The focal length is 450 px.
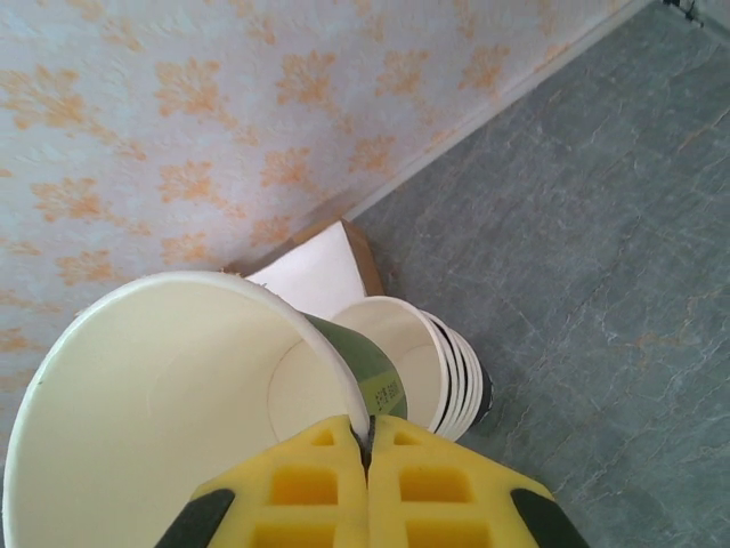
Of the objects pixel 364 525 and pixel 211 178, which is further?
pixel 211 178

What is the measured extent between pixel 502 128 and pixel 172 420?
1.395ft

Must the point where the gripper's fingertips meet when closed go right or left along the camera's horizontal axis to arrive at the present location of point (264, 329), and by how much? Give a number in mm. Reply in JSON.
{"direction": "left", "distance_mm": 34}

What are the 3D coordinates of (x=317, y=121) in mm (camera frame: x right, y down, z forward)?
(-49, -139, 417)

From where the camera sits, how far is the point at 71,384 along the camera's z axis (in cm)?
10.9

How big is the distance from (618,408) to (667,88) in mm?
286

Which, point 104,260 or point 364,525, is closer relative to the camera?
point 364,525

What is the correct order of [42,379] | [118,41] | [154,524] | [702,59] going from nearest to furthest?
[42,379] < [154,524] < [118,41] < [702,59]

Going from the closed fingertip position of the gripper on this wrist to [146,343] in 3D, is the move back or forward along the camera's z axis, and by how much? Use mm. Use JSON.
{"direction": "forward", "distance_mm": 26}

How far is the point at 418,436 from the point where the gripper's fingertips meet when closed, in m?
0.017

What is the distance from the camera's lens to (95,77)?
307 millimetres

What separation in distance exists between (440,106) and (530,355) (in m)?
0.266

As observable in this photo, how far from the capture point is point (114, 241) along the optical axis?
431 mm

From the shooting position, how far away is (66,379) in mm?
107

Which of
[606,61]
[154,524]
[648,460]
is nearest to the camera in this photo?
[154,524]

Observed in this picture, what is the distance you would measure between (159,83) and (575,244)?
0.365 m

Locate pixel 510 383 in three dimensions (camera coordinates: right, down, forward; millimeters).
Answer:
(123, 98, 387)

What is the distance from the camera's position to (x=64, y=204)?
376mm

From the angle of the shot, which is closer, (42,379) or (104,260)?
(42,379)

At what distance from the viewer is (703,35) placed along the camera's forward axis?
398 millimetres

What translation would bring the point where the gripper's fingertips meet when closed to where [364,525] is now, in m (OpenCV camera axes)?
(-0.001, -0.003, -0.038)

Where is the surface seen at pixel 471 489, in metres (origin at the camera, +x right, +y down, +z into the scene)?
(0.015, 0.032, 0.065)

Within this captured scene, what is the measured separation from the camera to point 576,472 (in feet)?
1.140

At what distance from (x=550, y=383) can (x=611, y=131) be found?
0.776ft

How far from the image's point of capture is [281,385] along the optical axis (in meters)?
0.163

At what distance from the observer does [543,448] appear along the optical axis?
362 millimetres

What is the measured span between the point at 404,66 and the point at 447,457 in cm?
39.9
